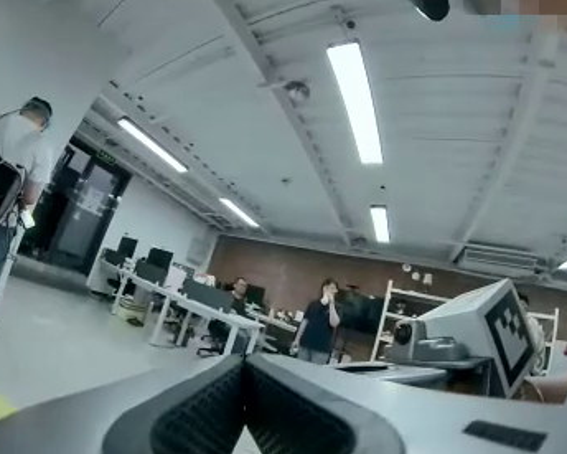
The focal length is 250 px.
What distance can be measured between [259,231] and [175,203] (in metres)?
1.902

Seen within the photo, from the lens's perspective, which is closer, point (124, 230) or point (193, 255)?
point (124, 230)

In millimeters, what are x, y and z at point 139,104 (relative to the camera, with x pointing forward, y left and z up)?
(2717, 1833, 1636)

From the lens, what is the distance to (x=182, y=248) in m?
4.976

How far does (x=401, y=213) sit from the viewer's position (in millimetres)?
3749

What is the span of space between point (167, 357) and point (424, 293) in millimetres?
4245

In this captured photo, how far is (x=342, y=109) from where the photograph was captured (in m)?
2.270

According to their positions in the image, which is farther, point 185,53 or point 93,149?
point 93,149

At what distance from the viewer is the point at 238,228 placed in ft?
17.562

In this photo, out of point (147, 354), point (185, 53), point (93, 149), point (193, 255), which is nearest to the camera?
point (185, 53)

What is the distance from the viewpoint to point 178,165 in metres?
3.192

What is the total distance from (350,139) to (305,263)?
118.70 inches

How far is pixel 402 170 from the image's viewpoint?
9.356 feet

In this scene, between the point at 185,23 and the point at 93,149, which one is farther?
the point at 93,149

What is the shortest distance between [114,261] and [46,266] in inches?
49.80

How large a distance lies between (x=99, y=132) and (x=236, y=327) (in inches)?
152.20

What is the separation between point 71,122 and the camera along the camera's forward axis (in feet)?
5.204

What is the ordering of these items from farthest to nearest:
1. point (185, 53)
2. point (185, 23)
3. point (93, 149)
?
point (93, 149), point (185, 53), point (185, 23)

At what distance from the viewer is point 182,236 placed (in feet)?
16.255

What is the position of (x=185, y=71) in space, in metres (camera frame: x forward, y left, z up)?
(2.156, 0.943, 1.595)

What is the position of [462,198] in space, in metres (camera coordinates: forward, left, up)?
(2.980, -2.343, 0.369)

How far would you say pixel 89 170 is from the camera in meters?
3.715

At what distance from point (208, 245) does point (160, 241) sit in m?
1.099
